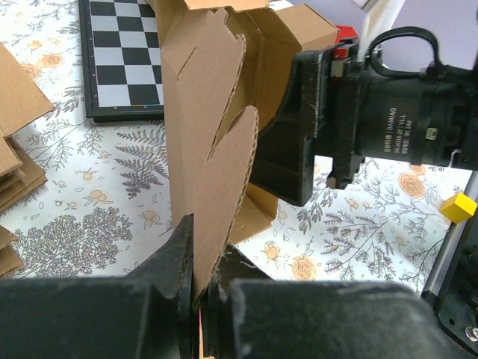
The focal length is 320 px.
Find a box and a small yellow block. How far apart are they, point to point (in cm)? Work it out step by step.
Box: pixel (210, 112), depth ≈ 12.0 cm
Small yellow block: pixel (459, 207), depth ≈ 40.1 cm
Gap across the image ≈ 32.3 cm
Depth gap = 40.1 - 12.0 = 28.1 cm
Distance = √(gap across the image² + depth gap²) = √(32.3² + 28.1²) = 42.8 cm
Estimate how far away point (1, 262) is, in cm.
25.0
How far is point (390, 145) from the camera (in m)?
0.204
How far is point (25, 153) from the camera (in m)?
0.323
